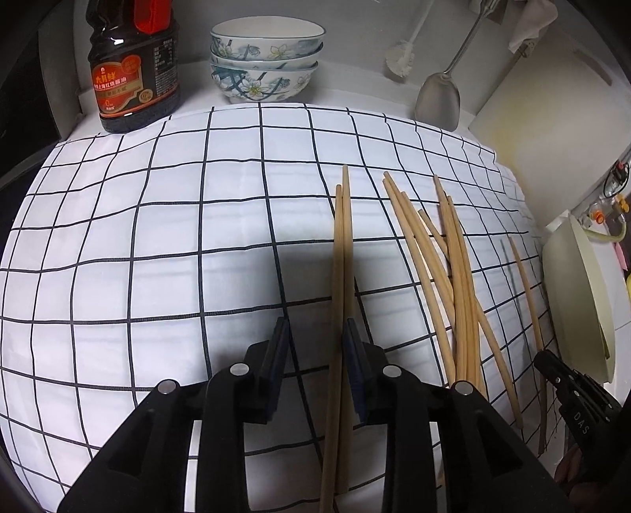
1. Checking: how far is the metal spatula at pixel (440,99) from the checked cloth at pixel (158,237)?
37.5 cm.
2. Quick one: depth of the checked cloth at pixel (158,237)?
13.2 cm.
3. What's the z-distance of the point at (268,397) from the camera?
6.7 cm.
4. the depth at the metal spatula at pixel (440,99)?
25.2 cm.
5. What's the depth to the point at (183,376)?
10.3 cm.
6. Distance of the point at (206,251) from the lens?
13.8 cm.
